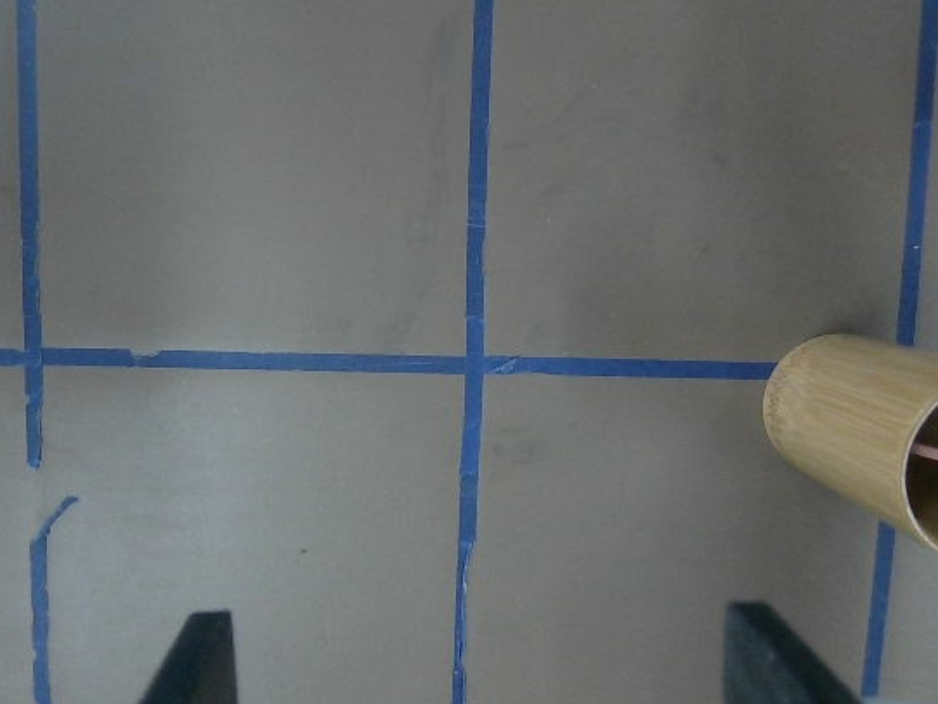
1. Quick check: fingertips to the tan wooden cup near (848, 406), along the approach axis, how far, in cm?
20.3 centimetres
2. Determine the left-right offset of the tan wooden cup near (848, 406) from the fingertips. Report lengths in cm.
right: 18.3 centimetres
